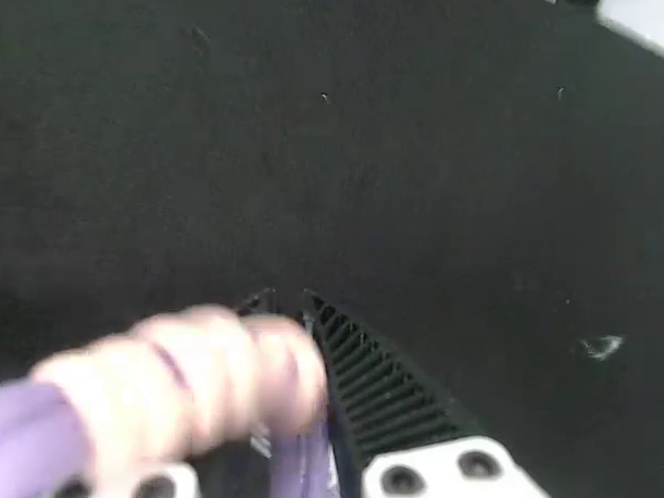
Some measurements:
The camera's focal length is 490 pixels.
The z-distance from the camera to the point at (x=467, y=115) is 253 millimeters.
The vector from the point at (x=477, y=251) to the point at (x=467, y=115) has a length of 70 millimeters.
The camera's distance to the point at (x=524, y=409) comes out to 249 millimeters.
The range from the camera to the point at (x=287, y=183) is 236 millimeters.
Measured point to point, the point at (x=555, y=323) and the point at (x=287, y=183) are 154 millimeters apart.
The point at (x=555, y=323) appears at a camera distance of 255 millimeters.
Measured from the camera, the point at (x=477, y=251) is 250 millimeters away.
